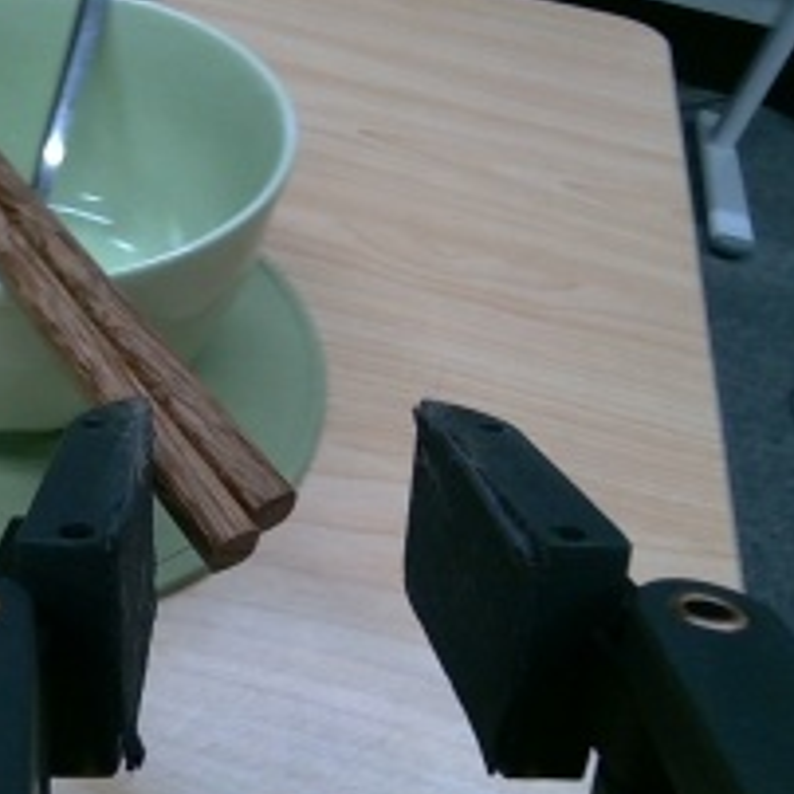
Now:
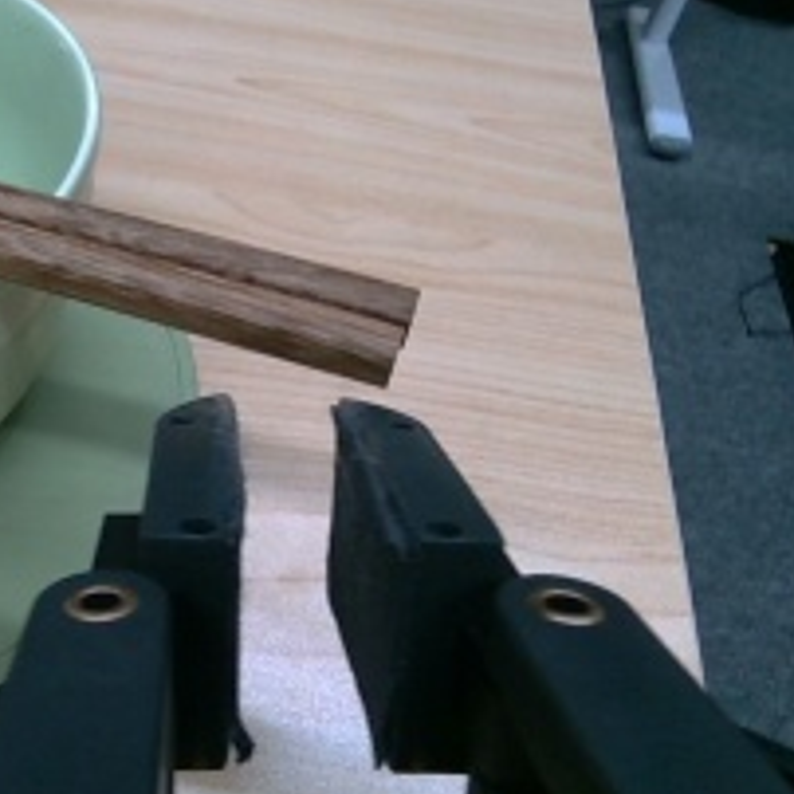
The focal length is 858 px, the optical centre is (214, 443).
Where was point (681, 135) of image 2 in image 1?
[744, 236]
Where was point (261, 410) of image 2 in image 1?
[377, 400]
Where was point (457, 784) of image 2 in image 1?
hidden
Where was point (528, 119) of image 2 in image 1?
[615, 188]
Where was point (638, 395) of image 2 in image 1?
[703, 423]
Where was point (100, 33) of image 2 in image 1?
hidden
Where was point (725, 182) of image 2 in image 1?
[784, 285]
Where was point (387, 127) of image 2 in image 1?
[490, 183]
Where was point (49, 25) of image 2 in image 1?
[251, 64]
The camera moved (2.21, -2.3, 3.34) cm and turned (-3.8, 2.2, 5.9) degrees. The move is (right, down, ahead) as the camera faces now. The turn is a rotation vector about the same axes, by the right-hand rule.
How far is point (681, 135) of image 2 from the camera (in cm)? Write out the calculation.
Match in image 1: (744, 236)
Lens distortion: small
Corrected for the turn = (744, 236) rotated by (3.8, -2.2, -5.9) degrees = (683, 128)
Shift in y = 128 - 135 = -7 px, too small to triangulate
Depth by eye: about 137.3 cm
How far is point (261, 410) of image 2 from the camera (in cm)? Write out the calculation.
Match in image 1: (377, 400)
Lens distortion: small
Corrected for the turn = (377, 400) rotated by (3.8, -2.2, -5.9) degrees = (336, 328)
Shift in y = 328 - 410 = -82 px
Pixels from centre = 328 - 443 = -115 px
Depth = (focal length * move down - pixels from centre * move ahead) / shift = (858 * (-2.3) - (-115) * 3.34) / (-82) = (-1973.4 - (-384.1)) / (-82) = -1589.3 / (-82) = 19.4 cm
